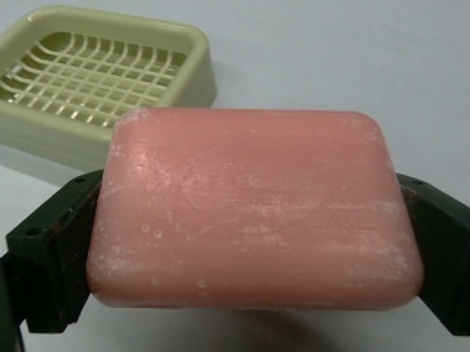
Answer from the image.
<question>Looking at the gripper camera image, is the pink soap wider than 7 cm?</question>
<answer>no</answer>
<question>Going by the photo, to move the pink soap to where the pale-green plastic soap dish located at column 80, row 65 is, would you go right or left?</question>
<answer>left</answer>
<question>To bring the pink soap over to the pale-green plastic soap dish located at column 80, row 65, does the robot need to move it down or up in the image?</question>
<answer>up</answer>
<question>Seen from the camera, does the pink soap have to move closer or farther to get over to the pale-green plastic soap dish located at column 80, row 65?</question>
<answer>farther</answer>
